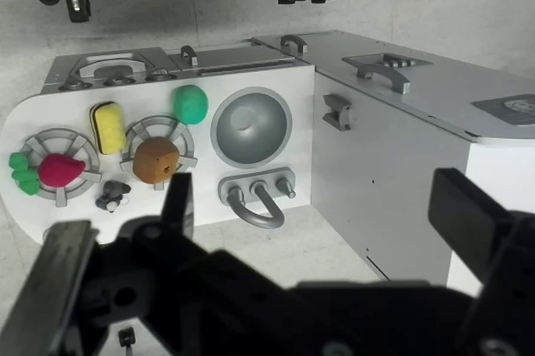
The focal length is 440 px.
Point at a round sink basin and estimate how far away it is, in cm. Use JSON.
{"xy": [252, 135], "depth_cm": 86.1}
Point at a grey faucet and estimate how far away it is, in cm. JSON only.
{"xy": [261, 221], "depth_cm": 79.9}
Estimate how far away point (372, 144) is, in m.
0.683
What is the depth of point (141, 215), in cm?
84.2
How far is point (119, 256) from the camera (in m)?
0.113
